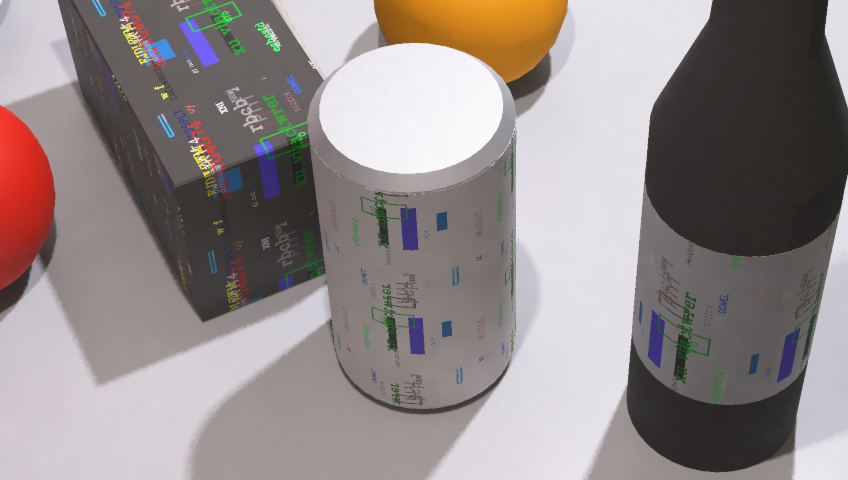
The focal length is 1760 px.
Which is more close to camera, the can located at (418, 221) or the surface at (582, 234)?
The can located at (418, 221)
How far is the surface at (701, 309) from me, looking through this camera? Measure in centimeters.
Approximately 54.1 cm
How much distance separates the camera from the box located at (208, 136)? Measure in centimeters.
Approximately 61.3 cm
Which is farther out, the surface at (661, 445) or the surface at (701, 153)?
The surface at (661, 445)
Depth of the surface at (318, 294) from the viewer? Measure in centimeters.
Approximately 66.3 cm
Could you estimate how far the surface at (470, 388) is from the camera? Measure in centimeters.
Approximately 61.9 cm
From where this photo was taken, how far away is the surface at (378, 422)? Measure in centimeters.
Approximately 62.4 cm
